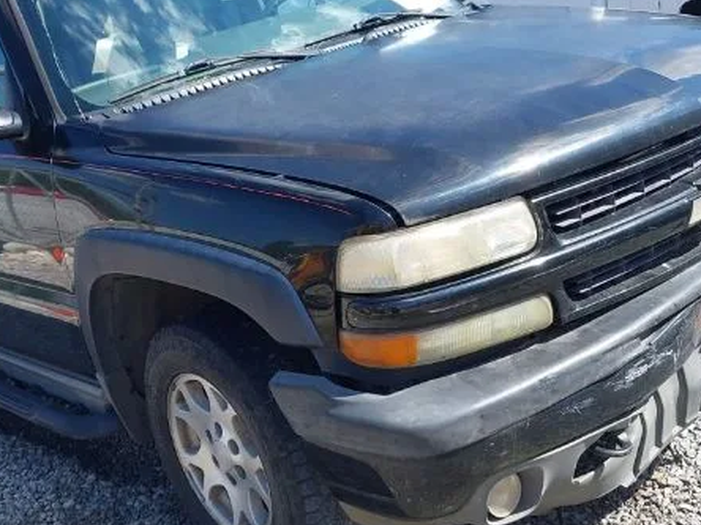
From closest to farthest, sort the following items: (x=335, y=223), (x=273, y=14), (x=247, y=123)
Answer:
(x=335, y=223) → (x=247, y=123) → (x=273, y=14)

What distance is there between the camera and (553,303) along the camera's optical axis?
8.46ft

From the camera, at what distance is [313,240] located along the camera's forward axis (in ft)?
8.00

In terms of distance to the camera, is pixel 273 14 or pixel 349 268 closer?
pixel 349 268

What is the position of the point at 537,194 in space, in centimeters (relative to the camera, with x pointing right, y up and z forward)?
(43, 16, 252)

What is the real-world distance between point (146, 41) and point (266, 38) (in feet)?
1.28

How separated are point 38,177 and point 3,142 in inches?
10.0

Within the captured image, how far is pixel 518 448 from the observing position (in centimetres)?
246

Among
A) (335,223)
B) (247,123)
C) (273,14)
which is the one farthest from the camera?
(273,14)

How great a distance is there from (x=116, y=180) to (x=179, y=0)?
83 centimetres

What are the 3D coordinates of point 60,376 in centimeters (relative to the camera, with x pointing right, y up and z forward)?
(-101, -40, 367)

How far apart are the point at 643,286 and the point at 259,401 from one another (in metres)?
1.01

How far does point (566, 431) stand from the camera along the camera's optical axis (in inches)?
99.0

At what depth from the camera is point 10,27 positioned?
3350mm

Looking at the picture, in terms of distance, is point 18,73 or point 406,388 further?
point 18,73

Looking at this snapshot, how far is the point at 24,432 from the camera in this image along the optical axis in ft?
15.0

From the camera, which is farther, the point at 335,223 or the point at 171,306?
the point at 171,306

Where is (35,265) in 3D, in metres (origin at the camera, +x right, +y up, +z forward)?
(-1.03, -0.01, 3.45)

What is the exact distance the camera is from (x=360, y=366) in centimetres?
248

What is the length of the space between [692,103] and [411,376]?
1041 mm

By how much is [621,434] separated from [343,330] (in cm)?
75

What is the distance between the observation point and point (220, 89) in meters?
3.17

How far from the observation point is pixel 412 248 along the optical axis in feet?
7.85
